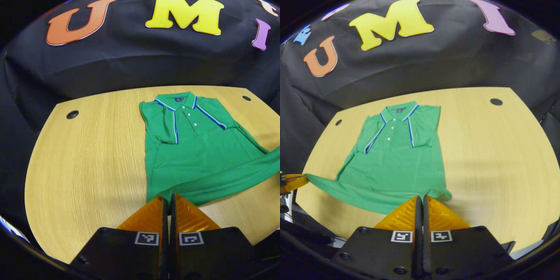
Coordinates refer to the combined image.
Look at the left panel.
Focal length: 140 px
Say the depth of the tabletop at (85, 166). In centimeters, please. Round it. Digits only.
31
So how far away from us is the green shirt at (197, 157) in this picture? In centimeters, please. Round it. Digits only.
30
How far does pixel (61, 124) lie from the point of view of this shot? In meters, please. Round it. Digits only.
0.45
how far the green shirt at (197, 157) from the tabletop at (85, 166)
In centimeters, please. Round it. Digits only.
28
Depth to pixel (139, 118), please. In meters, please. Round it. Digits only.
0.43
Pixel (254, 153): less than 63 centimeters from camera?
yes
